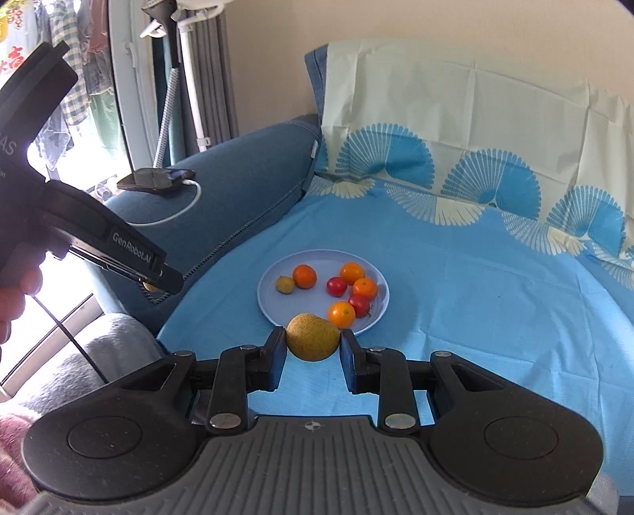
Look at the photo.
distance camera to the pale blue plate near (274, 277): 467 millimeters
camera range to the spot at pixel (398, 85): 609 millimeters
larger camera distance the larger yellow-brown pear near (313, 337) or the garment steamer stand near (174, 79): the garment steamer stand
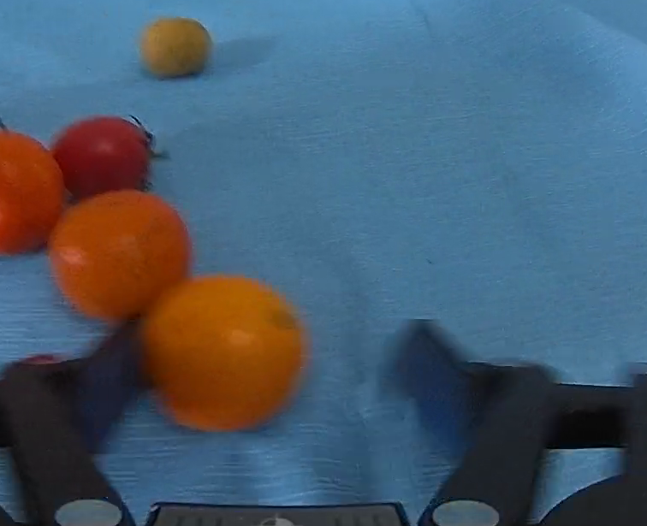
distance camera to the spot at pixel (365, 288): 176 millimeters
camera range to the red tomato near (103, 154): 185 millimeters
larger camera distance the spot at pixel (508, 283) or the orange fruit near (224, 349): the spot at pixel (508, 283)
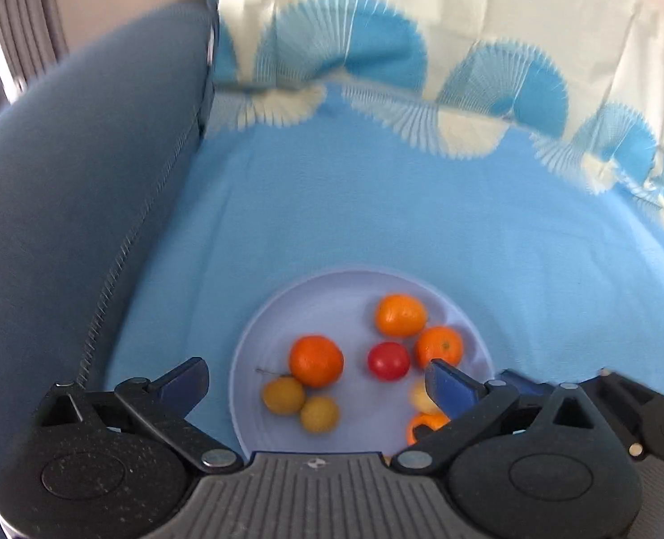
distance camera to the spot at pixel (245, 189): 325 millimeters
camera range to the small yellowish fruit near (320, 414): 199 millimeters
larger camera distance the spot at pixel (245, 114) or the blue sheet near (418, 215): the spot at pixel (245, 114)
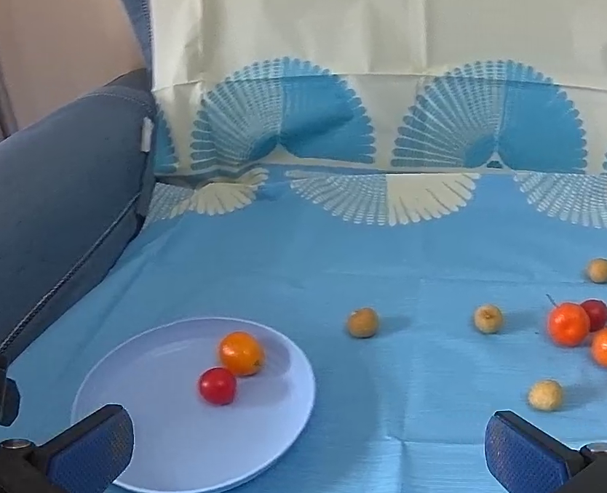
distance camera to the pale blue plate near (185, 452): 372 millimeters
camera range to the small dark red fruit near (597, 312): 432 millimeters
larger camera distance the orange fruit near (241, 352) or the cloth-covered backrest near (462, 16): the cloth-covered backrest
